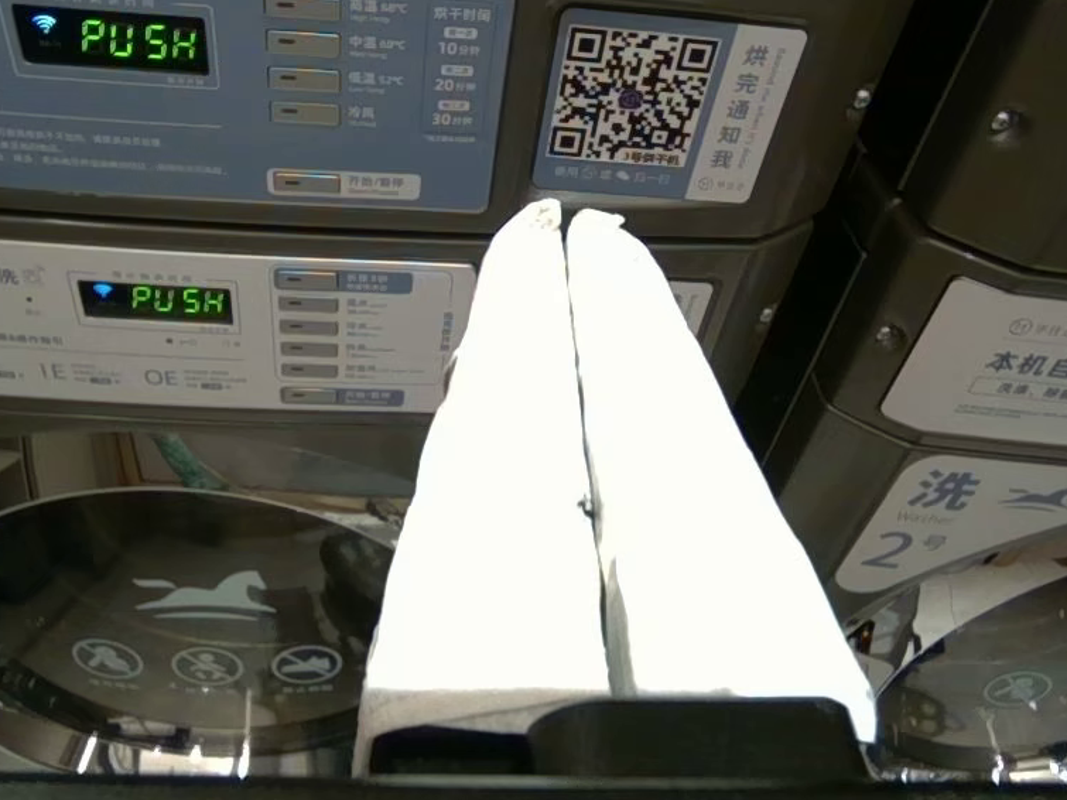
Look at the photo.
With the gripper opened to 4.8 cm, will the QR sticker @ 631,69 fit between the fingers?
Nope
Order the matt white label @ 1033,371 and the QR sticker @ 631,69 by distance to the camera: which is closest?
The QR sticker
